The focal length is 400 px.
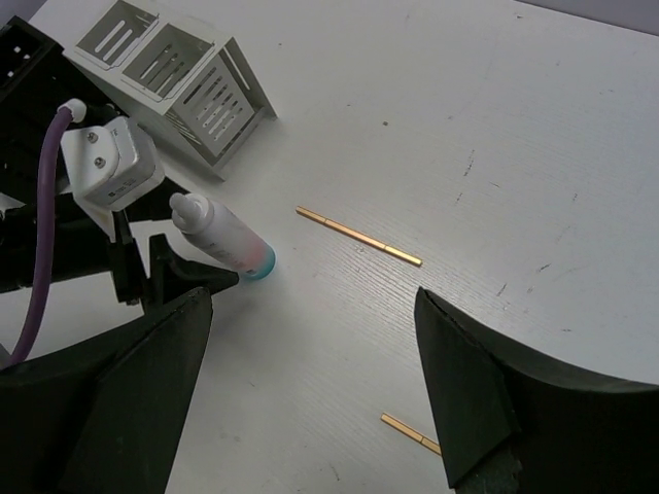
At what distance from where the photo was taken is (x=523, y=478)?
7.2cm

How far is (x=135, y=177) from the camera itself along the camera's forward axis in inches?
9.20

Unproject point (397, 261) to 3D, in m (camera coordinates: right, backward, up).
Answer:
(0.070, -0.416, -0.009)

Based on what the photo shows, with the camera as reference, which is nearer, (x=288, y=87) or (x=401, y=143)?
(x=401, y=143)

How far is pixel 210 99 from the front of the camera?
428mm

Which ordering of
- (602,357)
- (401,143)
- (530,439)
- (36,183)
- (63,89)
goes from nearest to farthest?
1. (530,439)
2. (602,357)
3. (401,143)
4. (63,89)
5. (36,183)

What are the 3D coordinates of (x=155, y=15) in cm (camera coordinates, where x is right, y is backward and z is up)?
(-18.9, -43.4, 25.8)

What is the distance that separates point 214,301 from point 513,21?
48.2 centimetres

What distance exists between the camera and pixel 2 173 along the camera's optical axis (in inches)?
19.29

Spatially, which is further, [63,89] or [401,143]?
[63,89]

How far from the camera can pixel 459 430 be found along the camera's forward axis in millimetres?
100

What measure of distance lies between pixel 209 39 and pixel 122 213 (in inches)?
9.23

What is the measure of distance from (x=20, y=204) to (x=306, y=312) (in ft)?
1.549

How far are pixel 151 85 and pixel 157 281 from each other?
10.78 inches

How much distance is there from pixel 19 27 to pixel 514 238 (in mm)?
634

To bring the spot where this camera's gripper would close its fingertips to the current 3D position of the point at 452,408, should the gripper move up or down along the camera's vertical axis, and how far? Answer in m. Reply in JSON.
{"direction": "down", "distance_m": 0.024}

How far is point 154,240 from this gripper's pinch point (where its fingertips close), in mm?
163

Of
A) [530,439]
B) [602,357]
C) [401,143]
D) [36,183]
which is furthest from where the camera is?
[36,183]

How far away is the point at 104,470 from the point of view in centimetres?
8.0

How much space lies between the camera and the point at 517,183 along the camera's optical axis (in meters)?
0.413

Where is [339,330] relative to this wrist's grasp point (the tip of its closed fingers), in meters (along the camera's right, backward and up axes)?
(0.016, -0.258, -0.062)

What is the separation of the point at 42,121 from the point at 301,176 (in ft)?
1.087

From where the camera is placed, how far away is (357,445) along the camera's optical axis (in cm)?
36.9

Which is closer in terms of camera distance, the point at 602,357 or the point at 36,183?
the point at 602,357

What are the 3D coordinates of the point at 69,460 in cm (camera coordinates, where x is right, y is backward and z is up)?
(-4.5, -6.9, -3.6)

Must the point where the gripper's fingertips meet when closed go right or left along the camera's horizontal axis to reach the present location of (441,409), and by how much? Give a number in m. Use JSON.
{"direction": "right", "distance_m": 0.039}

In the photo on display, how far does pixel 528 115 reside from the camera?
0.435 m
